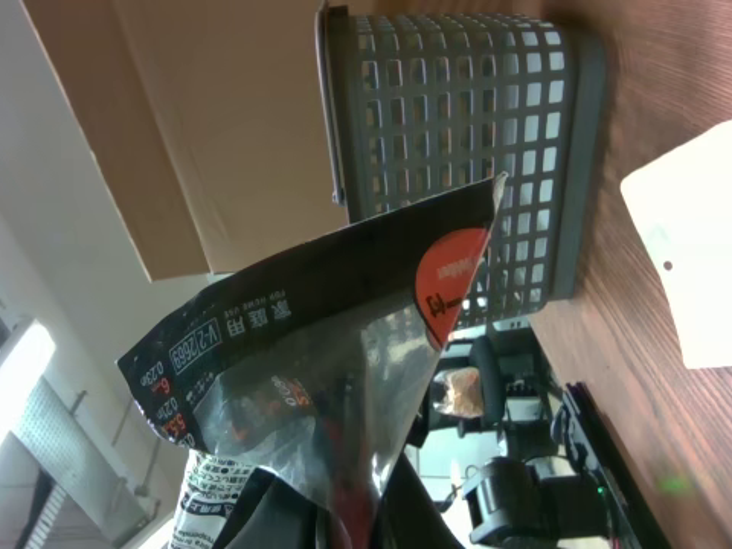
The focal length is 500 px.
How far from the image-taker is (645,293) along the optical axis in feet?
1.53

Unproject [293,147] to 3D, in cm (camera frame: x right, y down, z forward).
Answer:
(-13.1, -22.9, 88.7)

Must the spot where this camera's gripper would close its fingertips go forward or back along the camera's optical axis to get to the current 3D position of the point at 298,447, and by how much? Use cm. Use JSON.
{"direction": "back", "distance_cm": 1.8}

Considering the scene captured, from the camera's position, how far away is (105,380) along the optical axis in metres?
2.97

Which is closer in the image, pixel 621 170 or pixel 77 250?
pixel 621 170

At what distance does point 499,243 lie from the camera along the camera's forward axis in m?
0.58

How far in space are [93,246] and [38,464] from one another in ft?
3.55

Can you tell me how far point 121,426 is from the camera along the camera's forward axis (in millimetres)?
3012

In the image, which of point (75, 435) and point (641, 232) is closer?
point (641, 232)

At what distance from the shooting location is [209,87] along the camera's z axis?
2.710 ft

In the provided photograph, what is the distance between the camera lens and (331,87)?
0.46 meters

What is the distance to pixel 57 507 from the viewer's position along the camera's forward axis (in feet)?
7.65

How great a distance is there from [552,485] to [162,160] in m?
0.82

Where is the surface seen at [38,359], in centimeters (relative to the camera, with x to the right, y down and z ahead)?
(-143.4, 37.1, 210.3)

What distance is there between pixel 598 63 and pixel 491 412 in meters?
2.34

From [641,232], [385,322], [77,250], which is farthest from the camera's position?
[77,250]

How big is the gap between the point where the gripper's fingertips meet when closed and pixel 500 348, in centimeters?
276.6

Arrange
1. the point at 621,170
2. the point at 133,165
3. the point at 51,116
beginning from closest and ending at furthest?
1. the point at 621,170
2. the point at 133,165
3. the point at 51,116

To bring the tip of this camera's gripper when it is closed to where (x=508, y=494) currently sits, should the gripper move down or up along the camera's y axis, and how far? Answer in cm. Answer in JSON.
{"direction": "down", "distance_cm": 19.0}

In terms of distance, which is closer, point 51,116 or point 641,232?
point 641,232

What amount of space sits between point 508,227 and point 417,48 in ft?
0.73

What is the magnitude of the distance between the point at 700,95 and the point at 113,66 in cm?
82.5

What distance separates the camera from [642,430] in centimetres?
49.8

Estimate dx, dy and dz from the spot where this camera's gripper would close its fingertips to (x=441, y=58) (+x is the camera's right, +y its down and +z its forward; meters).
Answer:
(0.075, -0.239, 0.374)

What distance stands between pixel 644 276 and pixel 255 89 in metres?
0.65

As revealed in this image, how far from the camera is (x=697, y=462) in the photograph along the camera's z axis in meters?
0.41

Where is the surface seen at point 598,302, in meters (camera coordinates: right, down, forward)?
(0.264, 0.032, 0.569)
